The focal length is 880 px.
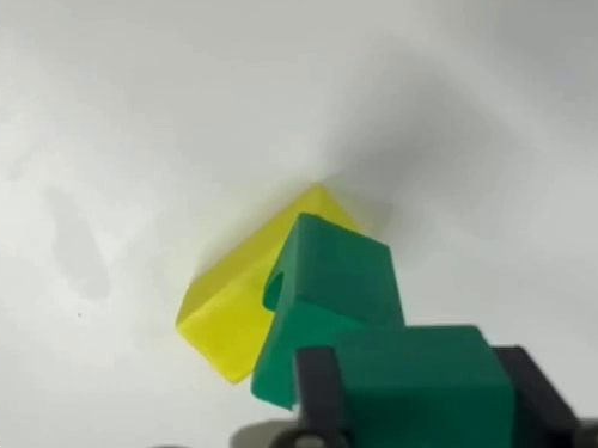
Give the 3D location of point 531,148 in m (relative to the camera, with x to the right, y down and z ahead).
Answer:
(0.072, -0.023, 0.279)

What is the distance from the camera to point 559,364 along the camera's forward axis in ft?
1.007

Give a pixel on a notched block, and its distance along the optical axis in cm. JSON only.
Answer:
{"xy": [328, 290], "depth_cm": 21.3}

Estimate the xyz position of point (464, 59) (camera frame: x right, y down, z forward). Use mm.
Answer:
(49, -49, 270)

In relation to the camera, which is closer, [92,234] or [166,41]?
[166,41]

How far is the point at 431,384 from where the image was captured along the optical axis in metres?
0.151

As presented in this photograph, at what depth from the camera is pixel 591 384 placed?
0.309 m

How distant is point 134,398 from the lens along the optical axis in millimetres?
314

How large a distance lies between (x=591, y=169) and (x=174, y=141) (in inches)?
5.18

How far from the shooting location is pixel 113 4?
0.267 m

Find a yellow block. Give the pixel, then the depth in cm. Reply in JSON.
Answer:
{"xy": [245, 280], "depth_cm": 26.6}

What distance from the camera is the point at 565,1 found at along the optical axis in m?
0.263

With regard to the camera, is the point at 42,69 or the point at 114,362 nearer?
the point at 42,69

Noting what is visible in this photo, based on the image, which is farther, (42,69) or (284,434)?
(42,69)

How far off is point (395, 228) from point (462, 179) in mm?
26

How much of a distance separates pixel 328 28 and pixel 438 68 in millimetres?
35

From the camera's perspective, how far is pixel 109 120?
10.98 inches

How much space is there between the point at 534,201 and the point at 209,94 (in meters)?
0.108

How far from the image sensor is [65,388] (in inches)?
12.32
